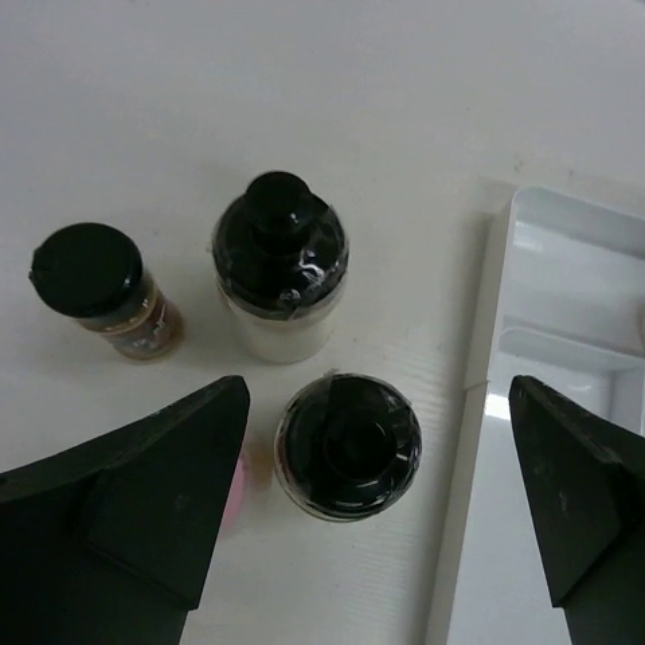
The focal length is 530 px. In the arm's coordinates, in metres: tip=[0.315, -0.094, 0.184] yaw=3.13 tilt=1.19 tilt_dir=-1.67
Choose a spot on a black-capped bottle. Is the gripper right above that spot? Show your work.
Black-capped bottle: at (347, 445)
Spot straight below the gripper: (354, 410)
Error right in the picture ≈ -0.003 m
Error up in the picture ≈ -0.013 m
Picture right, in the arm's axes = (cos(yaw), sin(yaw)) = (cos(3.13), sin(3.13)) = (-1.000, 0.012)
Picture up, in the arm's axes = (-sin(yaw), cos(yaw)) = (-0.012, -1.000)
Move = error right · picture right + error up · picture up = -0.003 · (-1.000, 0.012) + (-0.013) · (-0.012, -1.000) = (0.003, 0.013) m
Target = tip + move = (0.315, -0.094) + (0.003, 0.013) = (0.318, -0.081) m
Distance to move = √(0.003² + 0.013²) = 0.013 m
Lined up (within 0.02 m)? 0.013 < 0.02, so yes
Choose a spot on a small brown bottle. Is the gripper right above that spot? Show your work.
Small brown bottle: at (102, 285)
Spot straight below the gripper: (354, 410)
Error right in the picture ≈ -0.099 m
Error up in the picture ≈ 0.050 m
Picture right, in the arm's axes = (cos(yaw), sin(yaw)) = (cos(3.13), sin(3.13)) = (-1.000, 0.012)
Picture up, in the arm's axes = (-sin(yaw), cos(yaw)) = (-0.012, -1.000)
Move = error right · picture right + error up · picture up = -0.099 · (-1.000, 0.012) + 0.050 · (-0.012, -1.000) = (0.098, -0.051) m
Target = tip + move = (0.315, -0.094) + (0.098, -0.051) = (0.413, -0.145) m
Distance to move = √(0.098² + (-0.051)²) = 0.110 m
Lined up (within 0.02 m)? 0.110 ≥ 0.02, so no
